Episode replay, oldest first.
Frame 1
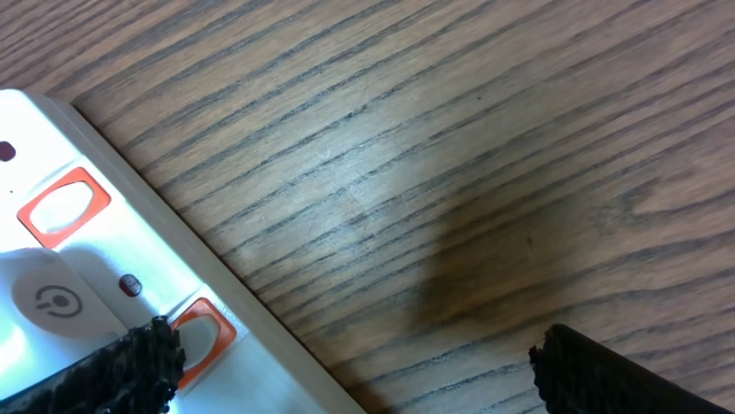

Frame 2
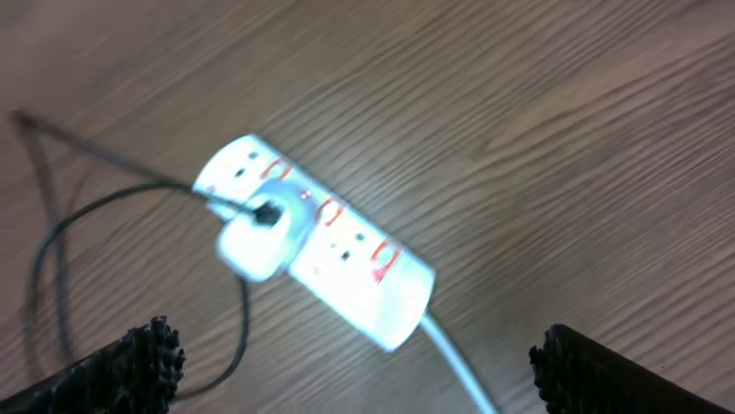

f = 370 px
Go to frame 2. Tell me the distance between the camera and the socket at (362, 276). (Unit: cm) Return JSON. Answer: {"answer_cm": 27.3}
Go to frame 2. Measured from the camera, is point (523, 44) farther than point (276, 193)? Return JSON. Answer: {"answer": true}
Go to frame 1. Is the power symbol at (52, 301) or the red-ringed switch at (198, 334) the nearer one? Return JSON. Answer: {"answer": "power symbol"}
